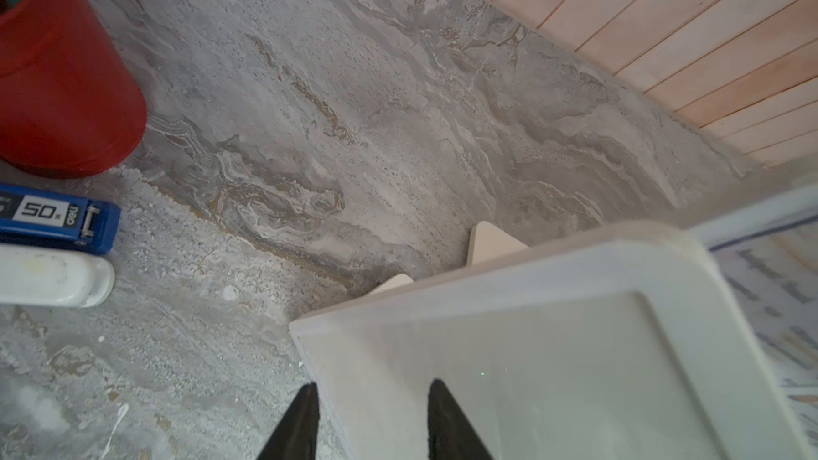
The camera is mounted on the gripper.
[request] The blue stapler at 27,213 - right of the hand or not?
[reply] no
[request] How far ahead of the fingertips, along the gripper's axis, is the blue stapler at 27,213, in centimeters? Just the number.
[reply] 8.5
